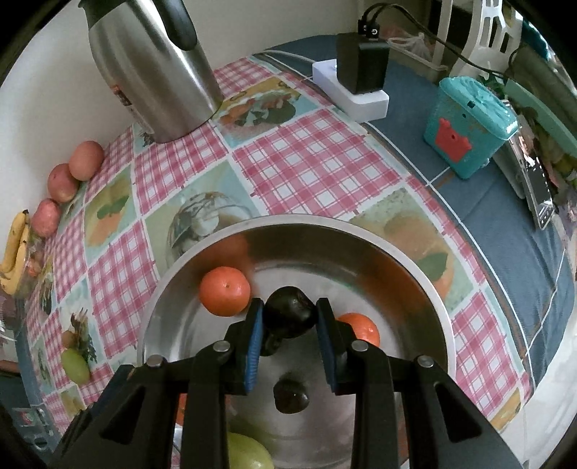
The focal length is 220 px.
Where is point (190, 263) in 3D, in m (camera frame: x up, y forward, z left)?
(-0.011, 0.150, 0.070)

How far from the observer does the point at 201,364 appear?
0.210ft

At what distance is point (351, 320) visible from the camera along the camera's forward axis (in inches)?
5.00

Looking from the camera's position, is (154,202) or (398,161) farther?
(154,202)

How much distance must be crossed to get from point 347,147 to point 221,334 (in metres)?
0.20

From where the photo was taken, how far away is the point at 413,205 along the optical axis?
0.17 meters

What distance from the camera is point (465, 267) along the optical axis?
14.6cm

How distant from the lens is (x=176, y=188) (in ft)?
0.69

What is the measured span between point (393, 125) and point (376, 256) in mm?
170

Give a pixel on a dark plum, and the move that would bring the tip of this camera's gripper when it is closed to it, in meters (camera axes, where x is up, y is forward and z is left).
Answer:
(288, 316), offset (0.002, -0.021, 0.001)

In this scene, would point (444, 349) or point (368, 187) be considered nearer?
point (444, 349)

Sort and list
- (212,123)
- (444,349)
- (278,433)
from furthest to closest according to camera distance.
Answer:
(212,123) > (278,433) > (444,349)

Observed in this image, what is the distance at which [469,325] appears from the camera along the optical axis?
0.13 metres

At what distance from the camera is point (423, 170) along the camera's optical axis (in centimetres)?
17.9

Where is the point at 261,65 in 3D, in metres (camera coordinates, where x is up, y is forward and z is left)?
(0.302, 0.272, 0.043)

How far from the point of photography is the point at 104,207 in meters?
0.23

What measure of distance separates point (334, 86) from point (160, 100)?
20.3 cm

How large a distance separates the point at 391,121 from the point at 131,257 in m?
0.33
